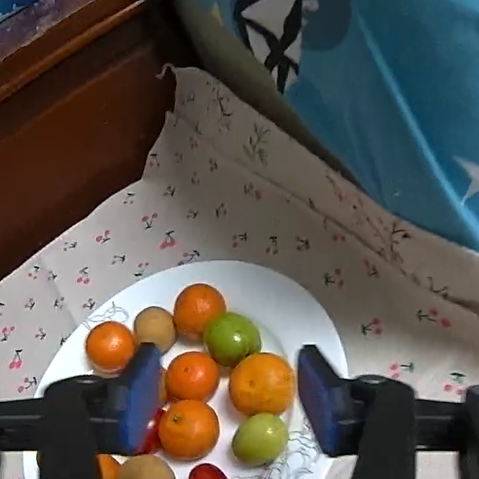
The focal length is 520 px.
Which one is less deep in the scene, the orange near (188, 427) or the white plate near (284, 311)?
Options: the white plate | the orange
the orange
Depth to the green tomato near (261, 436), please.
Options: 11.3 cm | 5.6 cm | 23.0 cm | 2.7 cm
23.0 cm
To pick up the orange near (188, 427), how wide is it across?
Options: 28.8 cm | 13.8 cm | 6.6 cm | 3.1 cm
3.1 cm
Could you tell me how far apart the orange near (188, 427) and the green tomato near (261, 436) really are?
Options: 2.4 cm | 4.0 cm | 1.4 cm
4.0 cm
